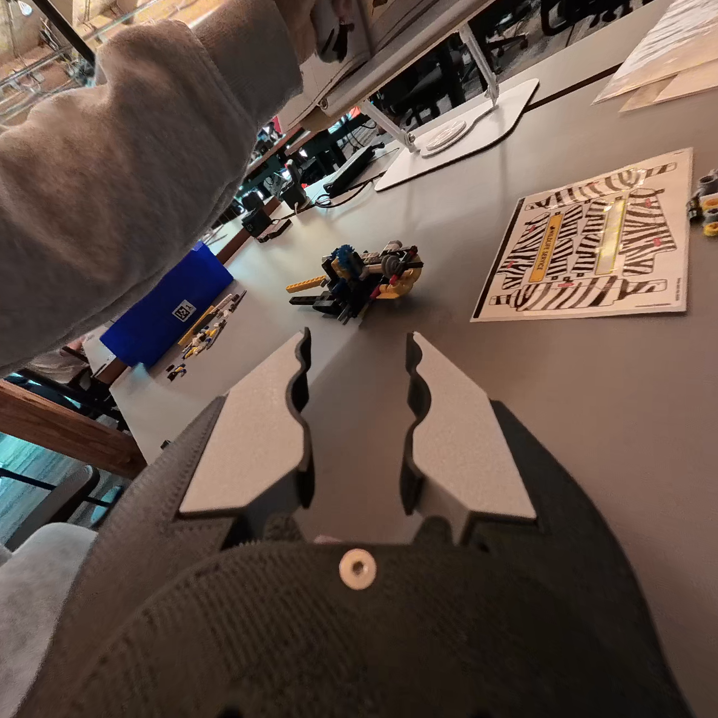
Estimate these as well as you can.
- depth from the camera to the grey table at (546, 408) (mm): 151
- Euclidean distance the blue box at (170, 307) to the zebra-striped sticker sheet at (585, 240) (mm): 696
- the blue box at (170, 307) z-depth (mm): 635
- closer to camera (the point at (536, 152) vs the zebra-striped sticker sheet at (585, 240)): zebra-striped sticker sheet at (585, 240)
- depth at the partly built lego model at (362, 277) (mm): 272
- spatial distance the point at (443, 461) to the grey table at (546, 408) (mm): 108
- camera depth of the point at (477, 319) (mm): 215
